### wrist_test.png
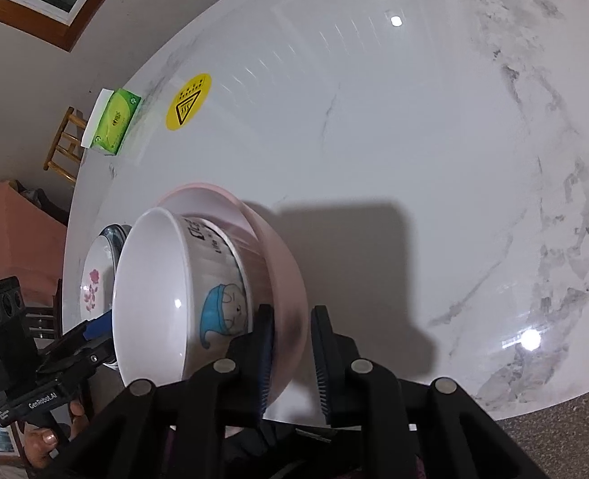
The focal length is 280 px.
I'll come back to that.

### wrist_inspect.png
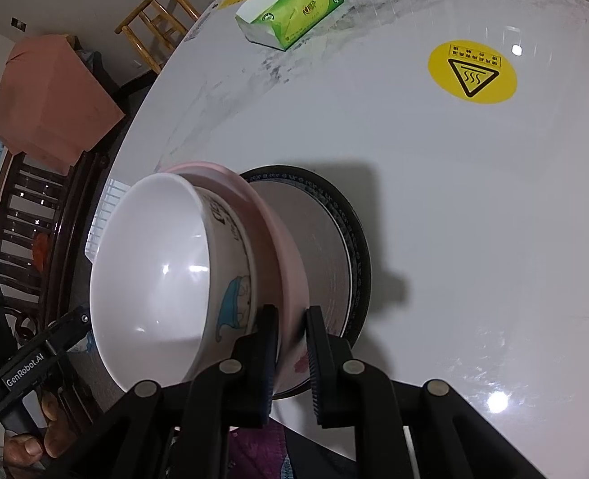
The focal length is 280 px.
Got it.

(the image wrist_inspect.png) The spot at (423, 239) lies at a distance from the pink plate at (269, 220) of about 13 centimetres.
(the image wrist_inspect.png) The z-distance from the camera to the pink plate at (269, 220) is 12 centimetres.
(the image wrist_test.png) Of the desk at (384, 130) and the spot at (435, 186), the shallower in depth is the spot at (435, 186).
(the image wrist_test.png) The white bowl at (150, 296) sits 16 centimetres from the camera.
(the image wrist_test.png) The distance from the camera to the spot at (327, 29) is 23 centimetres.
